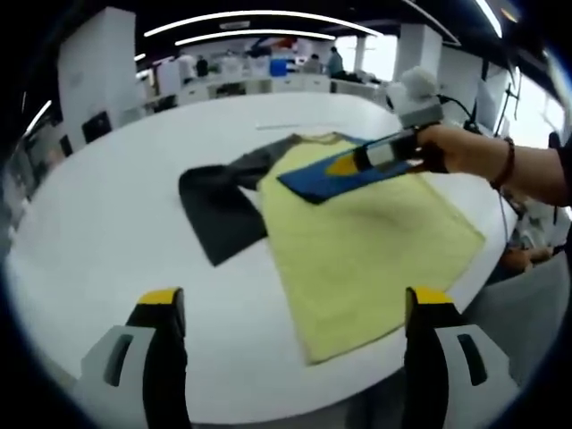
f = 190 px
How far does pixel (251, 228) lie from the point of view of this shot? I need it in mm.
239
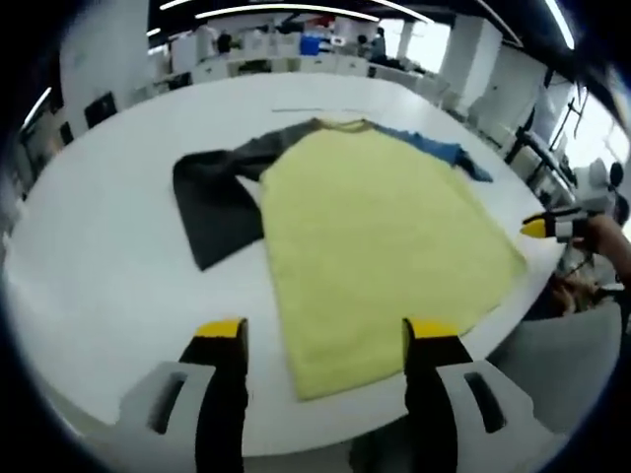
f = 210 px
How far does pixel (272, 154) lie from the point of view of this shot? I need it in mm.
288
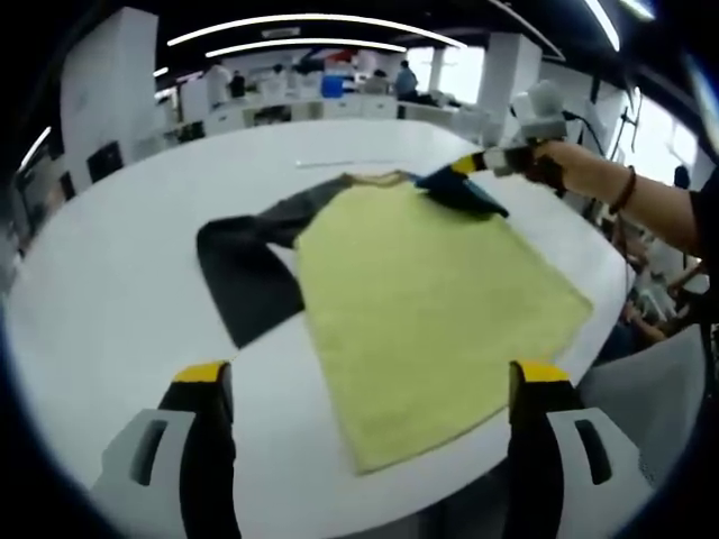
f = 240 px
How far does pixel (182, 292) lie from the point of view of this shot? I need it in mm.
222
